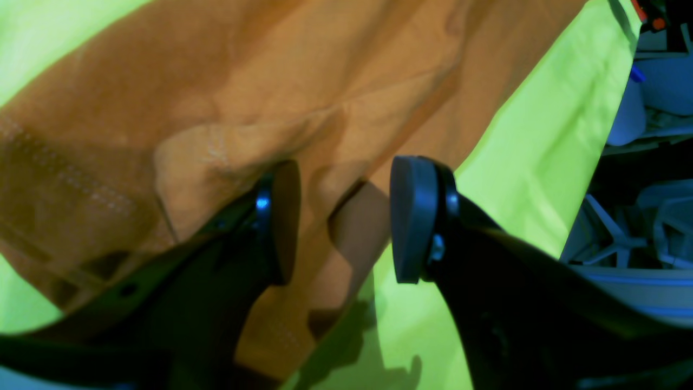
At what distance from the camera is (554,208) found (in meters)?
0.239

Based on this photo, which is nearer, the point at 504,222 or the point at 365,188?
the point at 365,188

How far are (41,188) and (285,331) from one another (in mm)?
102

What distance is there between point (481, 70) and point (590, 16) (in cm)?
21.5

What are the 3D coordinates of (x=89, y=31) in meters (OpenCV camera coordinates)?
(-0.098, -0.062, 0.107)

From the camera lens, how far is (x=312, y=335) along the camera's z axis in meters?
0.139

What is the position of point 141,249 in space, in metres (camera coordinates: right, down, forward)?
(-0.076, 0.019, 0.105)

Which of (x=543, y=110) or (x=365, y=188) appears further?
(x=543, y=110)

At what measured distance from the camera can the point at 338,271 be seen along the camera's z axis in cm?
14.7

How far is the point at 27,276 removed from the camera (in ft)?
0.310

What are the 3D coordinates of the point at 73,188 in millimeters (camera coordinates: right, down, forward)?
(-94, -3, 98)

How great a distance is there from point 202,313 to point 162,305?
14 millimetres

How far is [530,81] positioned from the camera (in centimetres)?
24.3

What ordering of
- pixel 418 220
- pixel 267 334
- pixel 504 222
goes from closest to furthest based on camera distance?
pixel 418 220, pixel 267 334, pixel 504 222

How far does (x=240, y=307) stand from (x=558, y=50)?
13.16 inches

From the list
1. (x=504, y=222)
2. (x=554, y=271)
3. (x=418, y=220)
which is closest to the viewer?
(x=554, y=271)

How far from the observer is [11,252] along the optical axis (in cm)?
9.1

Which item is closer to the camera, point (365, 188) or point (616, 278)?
point (365, 188)

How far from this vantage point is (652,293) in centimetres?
24.9

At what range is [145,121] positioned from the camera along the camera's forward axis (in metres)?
0.112

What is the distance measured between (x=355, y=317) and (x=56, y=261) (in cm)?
12.2

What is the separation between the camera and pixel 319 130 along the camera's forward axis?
0.447ft

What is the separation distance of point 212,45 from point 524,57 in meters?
0.237
